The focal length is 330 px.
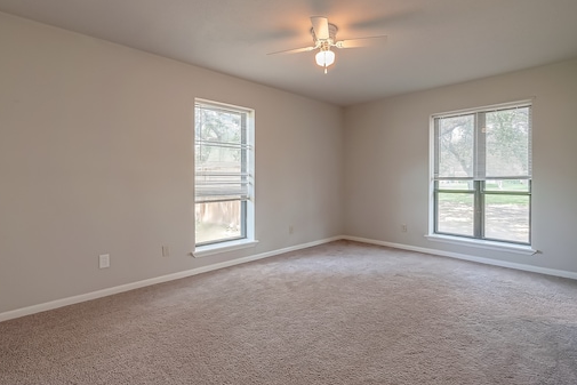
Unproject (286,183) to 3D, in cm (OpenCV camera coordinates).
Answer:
(-4, -15, 511)

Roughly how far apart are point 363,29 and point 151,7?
1813 mm

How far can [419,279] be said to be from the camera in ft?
12.6

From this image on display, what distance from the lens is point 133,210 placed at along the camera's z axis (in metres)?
3.40

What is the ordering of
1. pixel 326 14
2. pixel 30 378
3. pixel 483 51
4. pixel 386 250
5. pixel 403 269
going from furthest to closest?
pixel 386 250
pixel 403 269
pixel 483 51
pixel 326 14
pixel 30 378

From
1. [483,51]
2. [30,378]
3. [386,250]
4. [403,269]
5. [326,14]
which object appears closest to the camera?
[30,378]

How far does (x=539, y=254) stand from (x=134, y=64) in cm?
519

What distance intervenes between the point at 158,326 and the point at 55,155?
1.76 meters

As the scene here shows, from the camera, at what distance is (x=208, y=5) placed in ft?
8.21

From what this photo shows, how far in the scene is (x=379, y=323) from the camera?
269 cm

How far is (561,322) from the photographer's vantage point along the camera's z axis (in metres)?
2.77

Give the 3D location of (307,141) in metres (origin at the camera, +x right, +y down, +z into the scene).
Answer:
(0.31, -0.86, 5.47)

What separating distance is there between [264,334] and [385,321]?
0.99 meters

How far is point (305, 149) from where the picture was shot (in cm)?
543

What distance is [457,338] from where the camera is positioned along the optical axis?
2.47 metres

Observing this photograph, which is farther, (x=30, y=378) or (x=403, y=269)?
(x=403, y=269)

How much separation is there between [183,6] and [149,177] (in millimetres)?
1788

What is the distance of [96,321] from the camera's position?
2641 mm

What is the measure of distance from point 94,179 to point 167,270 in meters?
1.27

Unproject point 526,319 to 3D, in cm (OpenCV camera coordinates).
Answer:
(195, 104, 283)

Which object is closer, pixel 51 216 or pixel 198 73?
pixel 51 216

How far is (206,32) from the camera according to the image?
2973 millimetres
